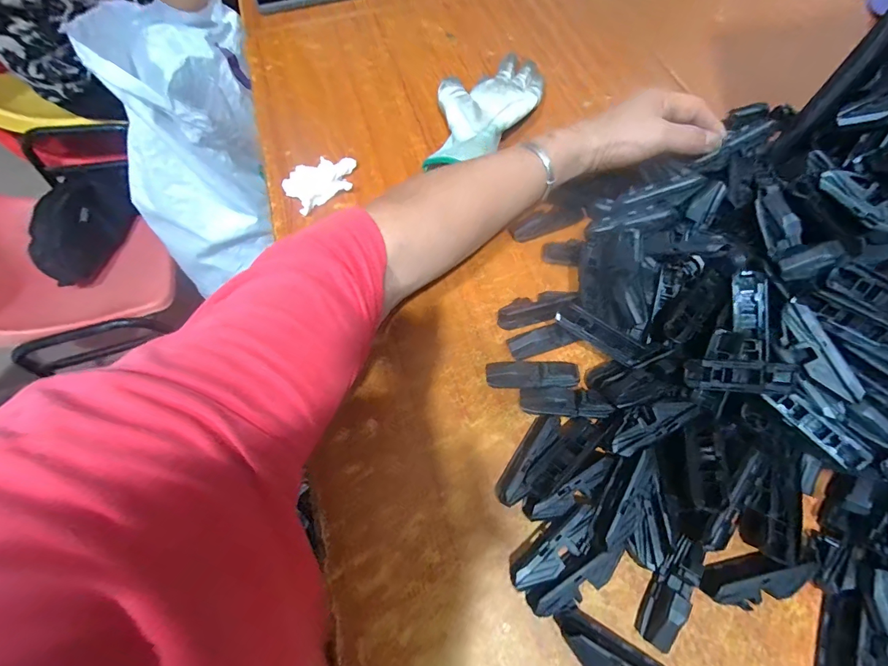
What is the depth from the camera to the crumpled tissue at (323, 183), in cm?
40.1
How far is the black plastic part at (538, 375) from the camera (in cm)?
31.3
